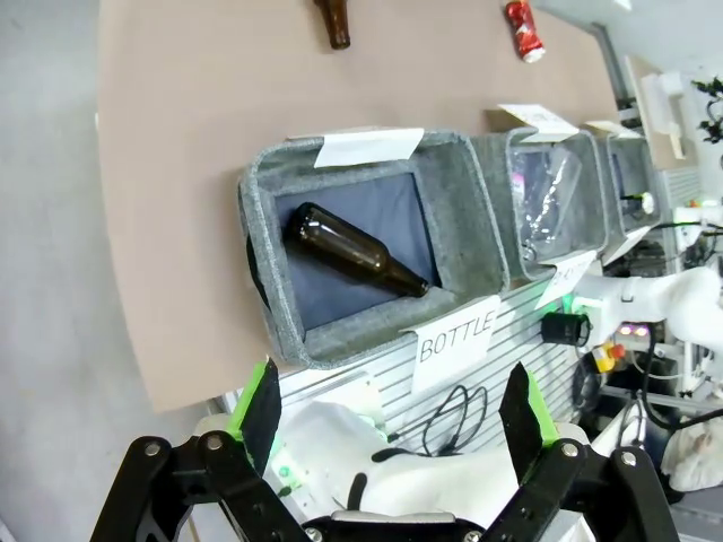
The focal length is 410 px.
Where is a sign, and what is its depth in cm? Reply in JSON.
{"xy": [453, 343], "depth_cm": 46.9}
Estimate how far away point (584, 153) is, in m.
0.668
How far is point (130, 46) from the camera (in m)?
0.363
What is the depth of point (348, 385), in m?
0.661
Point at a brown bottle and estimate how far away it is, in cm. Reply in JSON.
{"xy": [314, 232], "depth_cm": 42.4}
